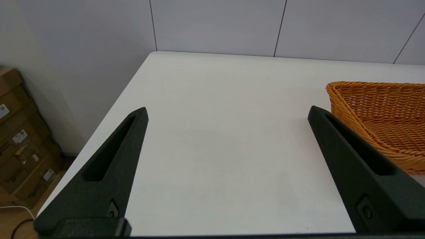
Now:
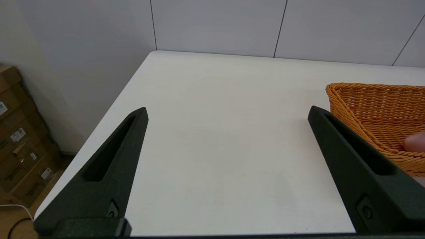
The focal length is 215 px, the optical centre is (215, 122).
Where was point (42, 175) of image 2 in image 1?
[44, 176]
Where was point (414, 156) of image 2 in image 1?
[416, 154]
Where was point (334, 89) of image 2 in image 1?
[335, 87]
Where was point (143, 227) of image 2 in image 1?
[143, 228]
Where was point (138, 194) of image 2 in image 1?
[139, 194]
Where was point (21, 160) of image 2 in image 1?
[23, 162]
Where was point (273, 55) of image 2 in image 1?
[274, 55]
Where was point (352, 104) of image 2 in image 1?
[353, 102]
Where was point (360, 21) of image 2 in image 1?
[361, 19]
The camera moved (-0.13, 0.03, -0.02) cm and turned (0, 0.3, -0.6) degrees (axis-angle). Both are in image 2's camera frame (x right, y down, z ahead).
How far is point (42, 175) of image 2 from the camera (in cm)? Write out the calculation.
Same point in image 1: (44, 176)
Lens distortion: small
Corrected for the turn = (44, 176) rotated by (0, -0.3, 0.6) degrees = (42, 174)
Parallax in y = 174 - 175 = -1 px, too small to triangulate
Depth ≈ 107.6 cm
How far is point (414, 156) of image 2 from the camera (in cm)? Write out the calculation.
Same point in image 1: (416, 154)
Lens distortion: small
Corrected for the turn = (416, 154) rotated by (0, -0.3, 0.6) degrees = (414, 156)
Parallax in x = 414 - 414 = 0 px, too small to triangulate
Depth ≈ 27.9 cm
